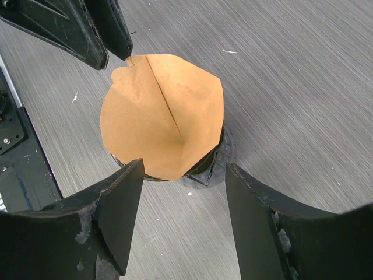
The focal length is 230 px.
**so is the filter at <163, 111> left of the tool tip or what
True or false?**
True

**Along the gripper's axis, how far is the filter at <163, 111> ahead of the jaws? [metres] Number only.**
0.062

